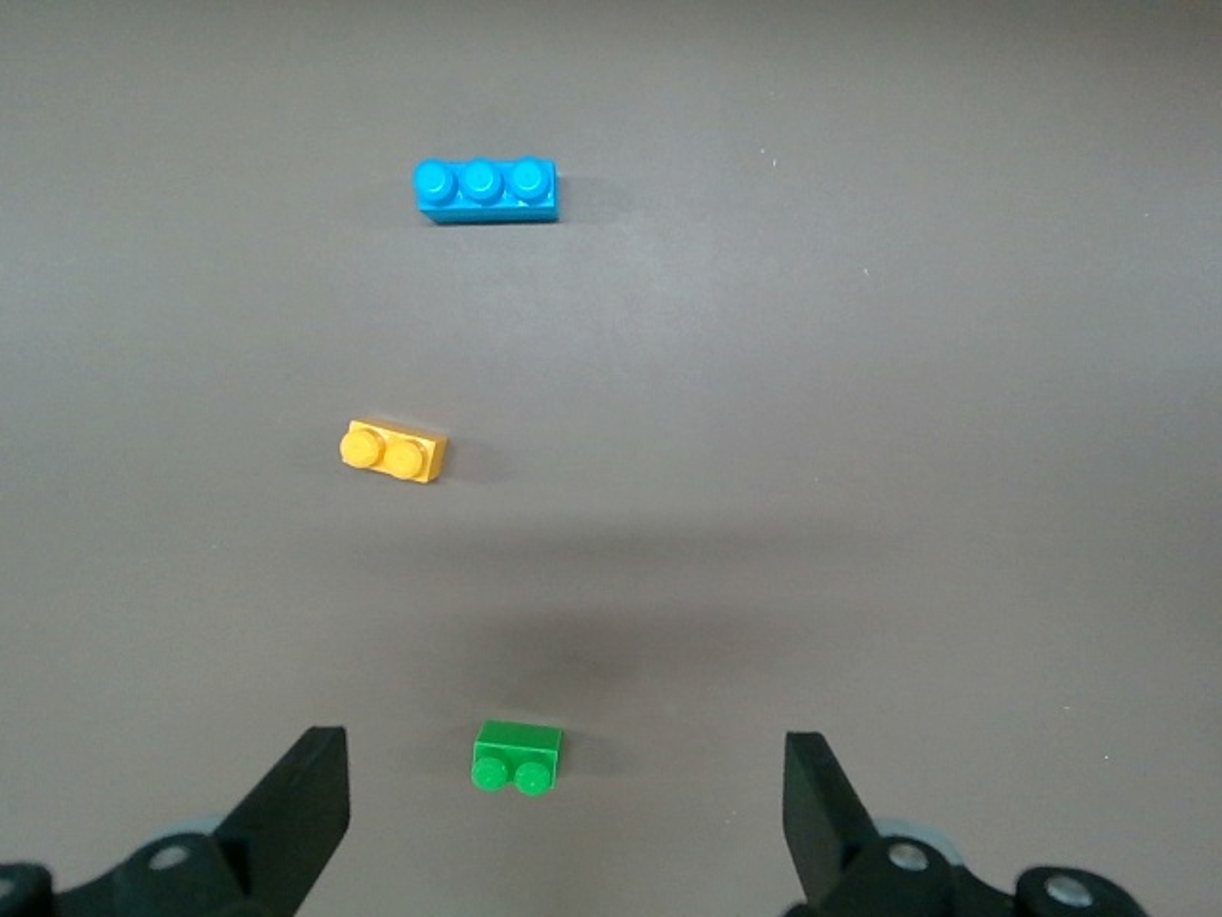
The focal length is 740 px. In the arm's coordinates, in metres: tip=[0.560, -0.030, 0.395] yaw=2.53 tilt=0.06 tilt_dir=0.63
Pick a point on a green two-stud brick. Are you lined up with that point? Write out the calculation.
Green two-stud brick: pixel (518, 757)
Spot straight below the gripper: (613, 472)
Offset right in the image ≈ -0.073 m
Offset up in the image ≈ -0.205 m
Image right, in the arm's axes = (cos(yaw), sin(yaw)) = (cos(2.53), sin(2.53)) = (-0.819, 0.574)
Image up, in the arm's axes = (-sin(yaw), cos(yaw)) = (-0.574, -0.819)
Move = offset right × image right + offset up × image up = -0.073 × (-0.819, 0.574) + (-0.205) × (-0.574, -0.819) = (0.177, 0.126) m
Target = tip + move = (0.560, -0.030) + (0.177, 0.126) = (0.737, 0.096) m
Distance to move = √(0.177² + 0.126²) = 0.217 m
Lined up (within 0.02 m)? 0.217 ≥ 0.02, so no
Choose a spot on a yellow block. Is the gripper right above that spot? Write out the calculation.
Yellow block: pixel (392, 451)
Spot straight below the gripper: (613, 472)
Offset right in the image ≈ -0.151 m
Offset up in the image ≈ 0.024 m
Image right, in the arm's axes = (cos(yaw), sin(yaw)) = (cos(2.53), sin(2.53)) = (-0.819, 0.574)
Image up, in the arm's axes = (-sin(yaw), cos(yaw)) = (-0.574, -0.819)
Move = offset right × image right + offset up × image up = -0.151 × (-0.819, 0.574) + 0.024 × (-0.574, -0.819) = (0.110, -0.106) m
Target = tip + move = (0.560, -0.030) + (0.110, -0.106) = (0.670, -0.136) m
Distance to move = √(0.110² + (-0.106)²) = 0.153 m
Lined up (within 0.02 m)? 0.153 ≥ 0.02, so no
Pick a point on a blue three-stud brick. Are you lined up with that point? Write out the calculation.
Blue three-stud brick: pixel (487, 188)
Spot straight below the gripper: (613, 472)
Offset right in the image ≈ -0.078 m
Offset up in the image ≈ 0.200 m
Image right, in the arm's axes = (cos(yaw), sin(yaw)) = (cos(2.53), sin(2.53)) = (-0.819, 0.574)
Image up, in the arm's axes = (-sin(yaw), cos(yaw)) = (-0.574, -0.819)
Move = offset right × image right + offset up × image up = -0.078 × (-0.819, 0.574) + 0.200 × (-0.574, -0.819) = (-0.051, -0.209) m
Target = tip + move = (0.560, -0.030) + (-0.051, -0.209) = (0.509, -0.239) m
Distance to move = √((-0.051)² + (-0.209)²) = 0.215 m
Lined up (within 0.02 m)? 0.215 ≥ 0.02, so no
